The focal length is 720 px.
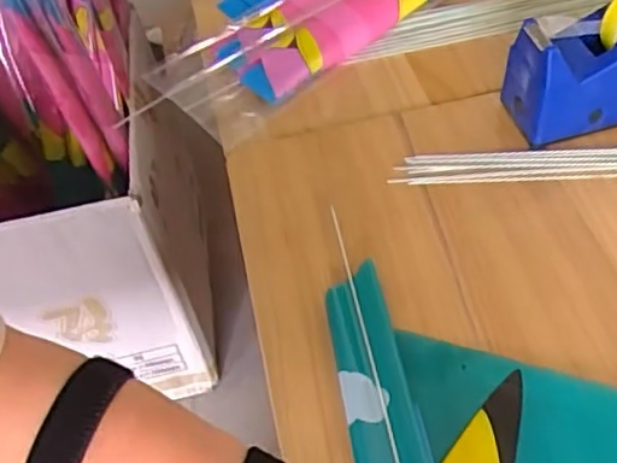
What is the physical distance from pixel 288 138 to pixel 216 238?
24.53 inches

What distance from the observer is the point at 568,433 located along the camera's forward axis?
17.33 inches

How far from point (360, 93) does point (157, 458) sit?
424 millimetres

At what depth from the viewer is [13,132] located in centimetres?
102.4

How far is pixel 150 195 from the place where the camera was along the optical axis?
818mm

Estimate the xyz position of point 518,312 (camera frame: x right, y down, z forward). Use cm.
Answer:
(15.2, 5.9, 51.4)

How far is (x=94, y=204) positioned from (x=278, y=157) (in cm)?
22.5

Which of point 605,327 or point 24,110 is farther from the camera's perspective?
point 24,110

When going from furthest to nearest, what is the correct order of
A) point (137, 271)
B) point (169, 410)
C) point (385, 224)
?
1. point (137, 271)
2. point (385, 224)
3. point (169, 410)

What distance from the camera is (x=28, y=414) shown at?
31.8cm

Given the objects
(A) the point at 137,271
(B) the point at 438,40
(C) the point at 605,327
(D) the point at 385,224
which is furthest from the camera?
(A) the point at 137,271

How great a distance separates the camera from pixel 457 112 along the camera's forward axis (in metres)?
0.640

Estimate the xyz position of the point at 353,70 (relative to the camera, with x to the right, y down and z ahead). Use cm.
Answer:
(4.4, -15.6, 69.2)

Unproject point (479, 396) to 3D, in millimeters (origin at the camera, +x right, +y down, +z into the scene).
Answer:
(111, 106, 467)

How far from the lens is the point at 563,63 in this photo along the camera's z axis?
53.9 cm

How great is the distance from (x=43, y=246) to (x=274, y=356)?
354 millimetres

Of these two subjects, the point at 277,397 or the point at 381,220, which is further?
the point at 381,220

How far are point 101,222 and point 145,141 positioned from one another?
0.120 m

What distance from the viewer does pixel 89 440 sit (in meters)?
0.319

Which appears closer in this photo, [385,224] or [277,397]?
[277,397]

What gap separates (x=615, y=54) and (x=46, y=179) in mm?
782

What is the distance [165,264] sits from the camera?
0.872 m

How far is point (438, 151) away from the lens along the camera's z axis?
0.608 meters
